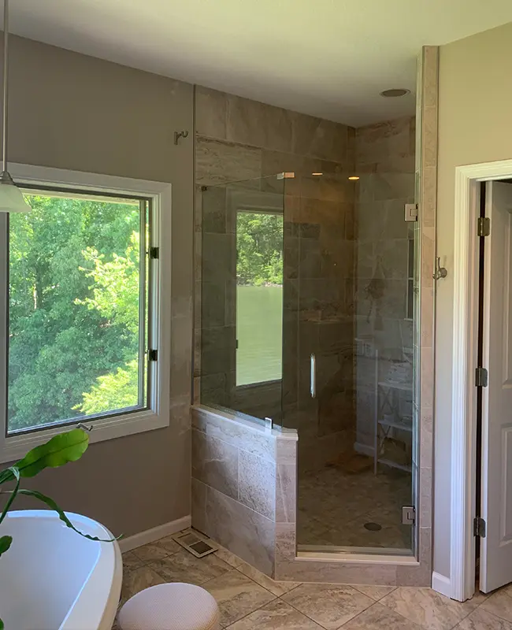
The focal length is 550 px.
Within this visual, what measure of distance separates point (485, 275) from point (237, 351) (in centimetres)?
163

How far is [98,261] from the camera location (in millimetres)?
3133

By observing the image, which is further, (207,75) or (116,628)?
(207,75)

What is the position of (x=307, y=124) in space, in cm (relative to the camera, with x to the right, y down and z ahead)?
(39, -143, 411)

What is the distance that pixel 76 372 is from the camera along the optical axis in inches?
122

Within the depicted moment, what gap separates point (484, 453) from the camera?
109 inches

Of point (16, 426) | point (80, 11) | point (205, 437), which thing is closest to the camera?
point (80, 11)

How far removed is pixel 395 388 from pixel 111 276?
7.45 feet

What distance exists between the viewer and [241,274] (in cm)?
359

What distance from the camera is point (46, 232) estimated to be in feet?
9.55

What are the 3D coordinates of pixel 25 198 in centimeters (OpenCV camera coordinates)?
(-118, -60, 282)

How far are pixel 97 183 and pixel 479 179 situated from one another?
1972 millimetres

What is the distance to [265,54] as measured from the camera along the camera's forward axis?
2.90m

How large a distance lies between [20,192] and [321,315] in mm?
2482

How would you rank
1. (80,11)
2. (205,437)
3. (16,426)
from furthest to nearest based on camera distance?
(205,437) → (16,426) → (80,11)

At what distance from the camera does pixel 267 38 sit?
269cm

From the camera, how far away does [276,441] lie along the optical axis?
116 inches

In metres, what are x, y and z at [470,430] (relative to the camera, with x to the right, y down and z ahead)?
(1.06, 0.57, 2.72)

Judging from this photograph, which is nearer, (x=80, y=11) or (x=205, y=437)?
(x=80, y=11)

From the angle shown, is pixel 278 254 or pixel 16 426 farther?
pixel 278 254

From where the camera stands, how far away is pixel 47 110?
111 inches

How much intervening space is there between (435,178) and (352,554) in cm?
202

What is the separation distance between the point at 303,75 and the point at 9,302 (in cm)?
208
